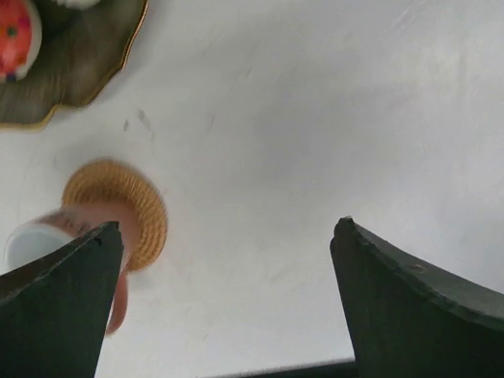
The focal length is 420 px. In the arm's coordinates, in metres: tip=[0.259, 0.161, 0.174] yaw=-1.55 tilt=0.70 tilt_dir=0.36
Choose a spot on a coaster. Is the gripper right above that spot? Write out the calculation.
Coaster: at (105, 180)
Going straight down, the gripper lands at: (290, 153)
Error right in the picture ~ -0.153 m
Error up in the picture ~ -0.029 m
Picture right, in the arm's axes = (cos(yaw), sin(yaw)) = (cos(-1.55), sin(-1.55)) = (0.021, -1.000)
Picture up, in the arm's axes = (-sin(yaw), cos(yaw)) = (1.000, 0.021)
Move = error right * picture right + error up * picture up = -0.153 * (0.021, -1.000) + (-0.029) * (1.000, 0.021) = (-0.032, 0.152) m
Goal = tip + move = (0.259, 0.161) + (-0.032, 0.152) = (0.227, 0.313) m
Length of the move = sqrt((-0.032)**2 + 0.152**2) = 0.155 m
Lined up (within 0.02 m)? 0.155 >= 0.02, so no
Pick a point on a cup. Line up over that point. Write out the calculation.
Cup: at (51, 230)
Going straight down, the gripper lands at: (290, 153)
Error right in the picture ~ -0.134 m
Error up in the picture ~ -0.038 m
Picture right, in the arm's axes = (cos(yaw), sin(yaw)) = (cos(-1.55), sin(-1.55)) = (0.021, -1.000)
Picture up, in the arm's axes = (-sin(yaw), cos(yaw)) = (1.000, 0.021)
Move = error right * picture right + error up * picture up = -0.134 * (0.021, -1.000) + (-0.038) * (1.000, 0.021) = (-0.041, 0.133) m
Goal = tip + move = (0.259, 0.161) + (-0.041, 0.133) = (0.218, 0.294) m
Length of the move = sqrt((-0.041)**2 + 0.133**2) = 0.139 m
Lined up already (within 0.02 m)? 0.139 >= 0.02, so no
